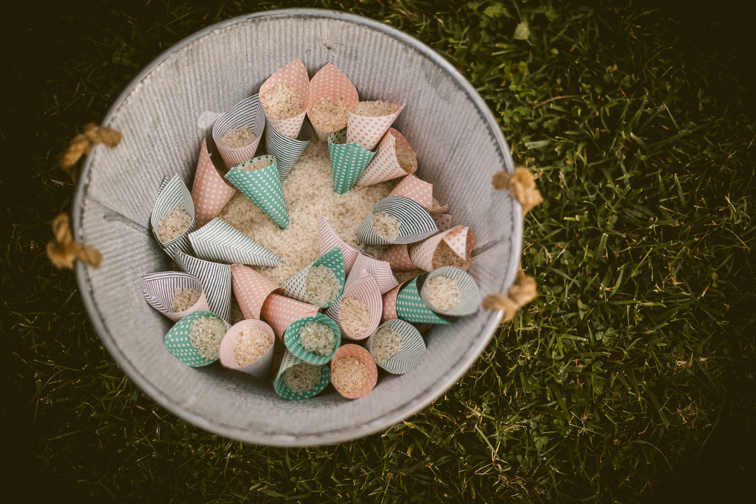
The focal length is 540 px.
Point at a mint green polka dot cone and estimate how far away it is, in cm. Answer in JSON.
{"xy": [262, 188], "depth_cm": 57.0}
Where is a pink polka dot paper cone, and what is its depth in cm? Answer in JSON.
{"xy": [293, 81], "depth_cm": 60.3}
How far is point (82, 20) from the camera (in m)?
0.697
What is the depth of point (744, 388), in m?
0.701
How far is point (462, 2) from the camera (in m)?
0.731
